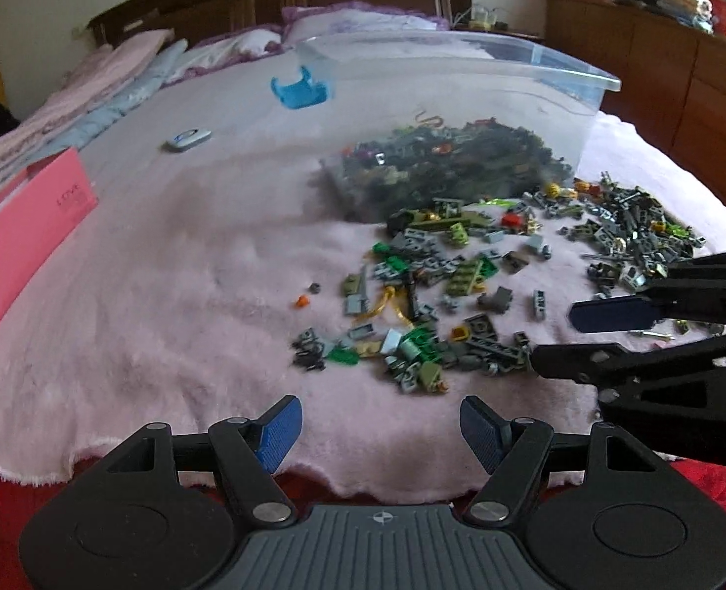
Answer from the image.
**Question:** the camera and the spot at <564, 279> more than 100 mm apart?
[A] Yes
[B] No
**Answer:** A

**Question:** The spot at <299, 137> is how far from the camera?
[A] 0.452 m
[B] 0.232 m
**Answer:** A

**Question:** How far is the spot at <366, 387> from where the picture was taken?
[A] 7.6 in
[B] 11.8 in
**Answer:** A

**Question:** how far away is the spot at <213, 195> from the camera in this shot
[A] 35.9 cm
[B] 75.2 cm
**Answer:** A

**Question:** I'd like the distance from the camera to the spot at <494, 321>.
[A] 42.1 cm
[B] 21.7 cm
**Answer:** B

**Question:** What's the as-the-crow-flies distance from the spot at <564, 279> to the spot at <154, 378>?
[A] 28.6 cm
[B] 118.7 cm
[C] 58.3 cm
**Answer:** A

